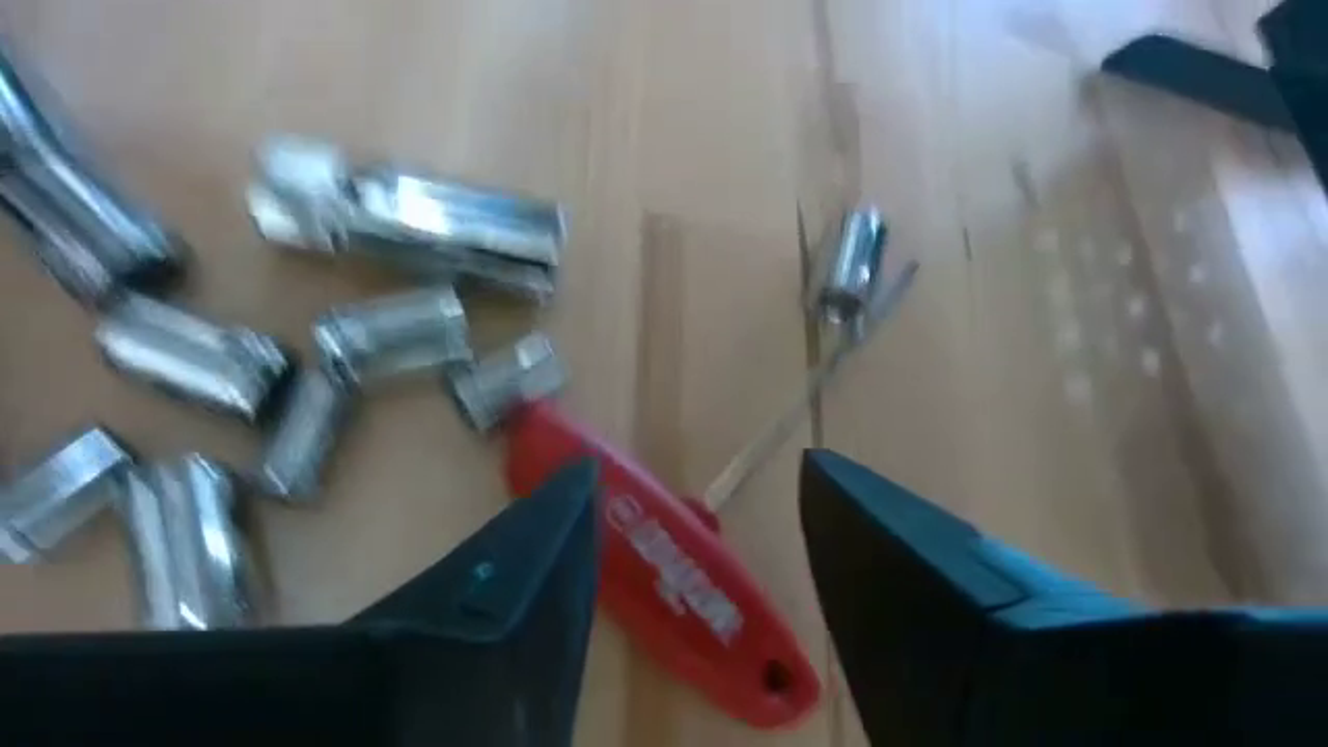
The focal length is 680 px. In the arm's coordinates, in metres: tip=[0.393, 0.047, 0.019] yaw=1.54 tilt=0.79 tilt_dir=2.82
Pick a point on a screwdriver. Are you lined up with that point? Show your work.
Screwdriver: pixel (689, 604)
Going straight down, the gripper lands at: (684, 504)
Gap right in the picture ≈ 0.001 m
Gap up in the picture ≈ -0.018 m
Picture right, in the arm's axes = (cos(yaw), sin(yaw)) = (cos(1.54), sin(1.54)) = (0.031, 1.000)
Picture up, in the arm's axes = (-sin(yaw), cos(yaw)) = (-1.000, 0.031)
Move = gap right × picture right + gap up × picture up = 0.001 × (0.031, 1.000) + (-0.018) × (-1.000, 0.031) = (0.018, 0.000) m
Goal = tip + move = (0.393, 0.047) + (0.018, 0.000) = (0.411, 0.047) m
Distance to move = √(0.018² + 0.000²) = 0.018 m
Lined up (within 0.02 m)? 0.018 < 0.02, so yes
